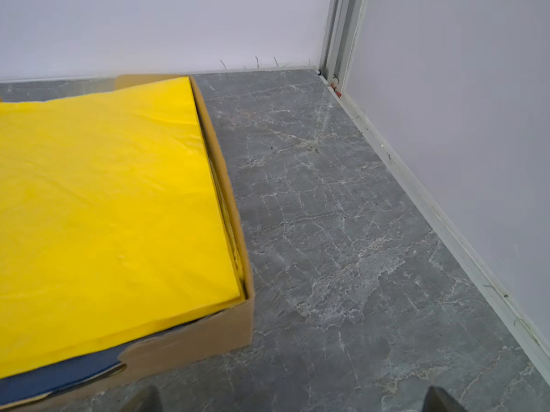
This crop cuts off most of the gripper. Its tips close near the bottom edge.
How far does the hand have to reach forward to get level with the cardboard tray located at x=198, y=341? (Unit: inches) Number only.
2.1
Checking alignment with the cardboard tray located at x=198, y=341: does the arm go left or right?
left
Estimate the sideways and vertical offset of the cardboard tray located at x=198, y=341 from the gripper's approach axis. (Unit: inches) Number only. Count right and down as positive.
(-1.8, 1.1)
